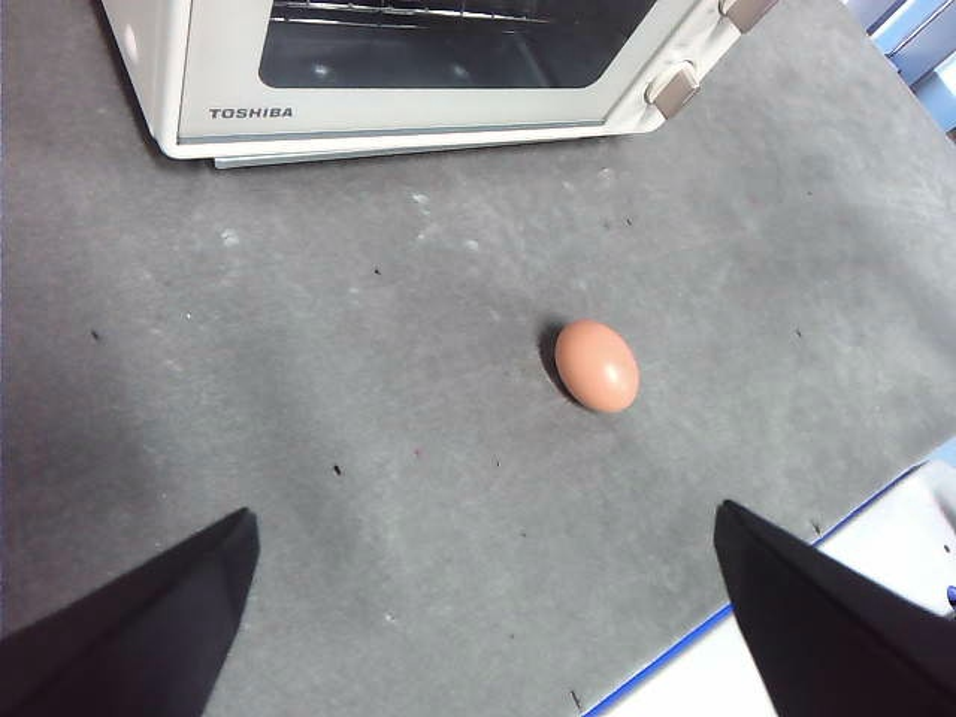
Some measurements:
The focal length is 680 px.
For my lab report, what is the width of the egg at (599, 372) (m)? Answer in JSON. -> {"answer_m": 0.045}
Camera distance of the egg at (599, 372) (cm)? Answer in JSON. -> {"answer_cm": 39.3}
